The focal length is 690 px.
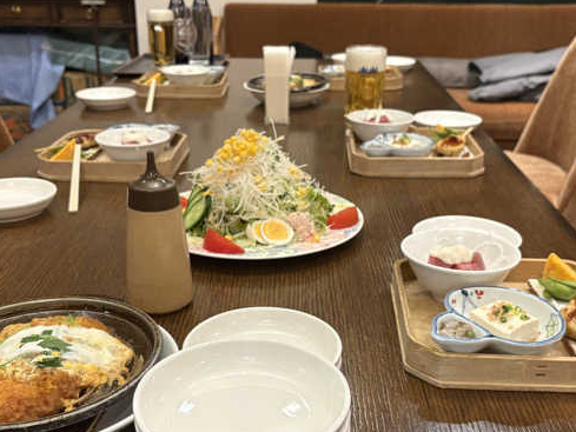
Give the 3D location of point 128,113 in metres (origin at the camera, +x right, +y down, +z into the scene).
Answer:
(-0.47, -0.30, 2.08)

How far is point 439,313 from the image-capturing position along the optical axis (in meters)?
0.90

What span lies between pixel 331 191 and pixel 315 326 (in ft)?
2.12

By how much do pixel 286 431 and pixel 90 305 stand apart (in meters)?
0.32

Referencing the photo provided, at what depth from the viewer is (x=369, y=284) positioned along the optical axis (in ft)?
3.38

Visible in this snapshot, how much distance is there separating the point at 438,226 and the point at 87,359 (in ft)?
2.04

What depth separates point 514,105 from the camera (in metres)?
3.90

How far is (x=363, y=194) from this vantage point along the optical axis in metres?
1.42

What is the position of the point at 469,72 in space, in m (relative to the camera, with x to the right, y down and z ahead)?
(1.12, -0.88, 4.33)

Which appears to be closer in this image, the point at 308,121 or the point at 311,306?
the point at 311,306

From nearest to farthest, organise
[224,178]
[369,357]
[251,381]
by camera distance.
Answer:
[251,381]
[369,357]
[224,178]

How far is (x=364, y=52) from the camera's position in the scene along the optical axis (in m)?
1.91

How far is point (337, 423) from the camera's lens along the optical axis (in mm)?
520

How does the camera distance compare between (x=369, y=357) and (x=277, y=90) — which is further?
(x=277, y=90)

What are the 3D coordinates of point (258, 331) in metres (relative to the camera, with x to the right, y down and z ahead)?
(-0.04, 0.14, 0.82)

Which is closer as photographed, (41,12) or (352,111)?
(352,111)

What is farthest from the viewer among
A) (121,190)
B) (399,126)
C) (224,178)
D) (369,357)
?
(399,126)

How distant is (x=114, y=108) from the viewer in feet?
6.99

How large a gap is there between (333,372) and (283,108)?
1.45 meters

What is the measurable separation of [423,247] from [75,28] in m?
4.37

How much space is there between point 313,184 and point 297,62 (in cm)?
168

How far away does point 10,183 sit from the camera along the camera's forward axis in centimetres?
135

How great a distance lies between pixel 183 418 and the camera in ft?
1.97
